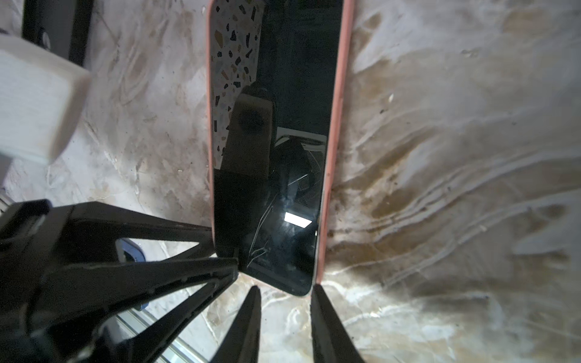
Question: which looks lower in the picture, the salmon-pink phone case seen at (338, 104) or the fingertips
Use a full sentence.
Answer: The fingertips are lower in the picture.

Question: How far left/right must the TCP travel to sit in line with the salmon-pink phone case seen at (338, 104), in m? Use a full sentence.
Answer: The lateral move that lines the hand up with the salmon-pink phone case seen at (338, 104) is 0.025m right.

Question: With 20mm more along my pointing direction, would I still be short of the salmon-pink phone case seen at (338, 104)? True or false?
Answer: True

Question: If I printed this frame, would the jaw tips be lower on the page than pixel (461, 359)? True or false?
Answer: False.

